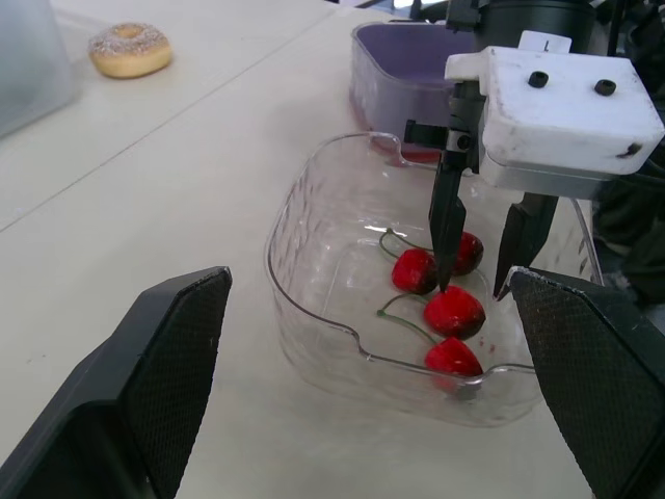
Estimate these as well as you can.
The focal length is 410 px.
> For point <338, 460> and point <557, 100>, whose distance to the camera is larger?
point <338, 460>
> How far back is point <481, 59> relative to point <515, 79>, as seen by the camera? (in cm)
2.3
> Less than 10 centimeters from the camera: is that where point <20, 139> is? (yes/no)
No.
